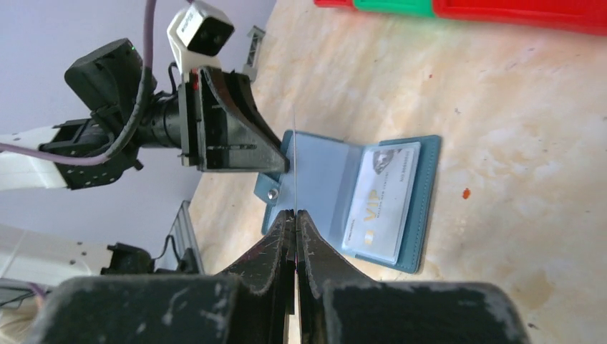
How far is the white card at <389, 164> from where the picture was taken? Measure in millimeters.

About 260 millimeters from the camera.

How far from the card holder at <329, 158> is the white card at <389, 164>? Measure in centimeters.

It comes to 5.3 centimeters.

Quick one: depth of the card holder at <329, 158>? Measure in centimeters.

28.0 centimeters.

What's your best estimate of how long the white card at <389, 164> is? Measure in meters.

It measures roughly 0.096 meters.

